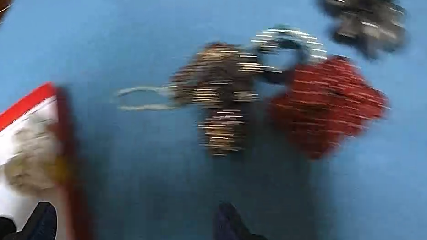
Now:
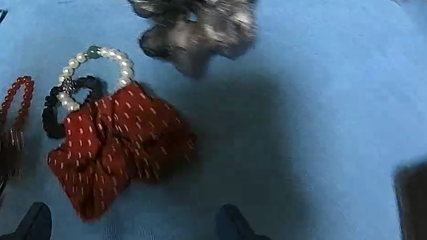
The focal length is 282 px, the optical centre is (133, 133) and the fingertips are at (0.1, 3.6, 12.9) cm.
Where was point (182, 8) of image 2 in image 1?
[364, 8]
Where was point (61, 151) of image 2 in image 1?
[290, 99]
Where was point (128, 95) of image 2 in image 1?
[342, 62]
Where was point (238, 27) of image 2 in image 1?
[398, 31]
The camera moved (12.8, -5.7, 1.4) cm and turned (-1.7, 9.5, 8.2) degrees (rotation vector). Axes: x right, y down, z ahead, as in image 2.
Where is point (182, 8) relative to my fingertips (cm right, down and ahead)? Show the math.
In image 1: (364, 8)
Lens distortion: too large to triangulate
Depth by eye ≈ 17.9 cm
Right of the camera ≈ 3.3 cm
Down from the camera ≈ -8.7 cm
From the fingertips = (right, down, depth) − fingertips = (3.3, -8.7, 17.9) − (0.1, 3.6, 12.9) = (3.2, -12.3, 5.0) cm
If I closed now, would that point be between the fingertips? no
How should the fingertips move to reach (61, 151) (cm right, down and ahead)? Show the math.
In image 1: (290, 99)
Lens distortion: too large to triangulate
Depth by eye ≈ 18.9 cm
Right of the camera ≈ -5.0 cm
Down from the camera ≈ 1.3 cm
From the fingertips = (right, down, depth) − fingertips = (-5.0, 1.3, 18.9) − (0.1, 3.6, 12.9) = (-5.1, -2.3, 6.0) cm
If I closed now, would that point be between the fingertips? no
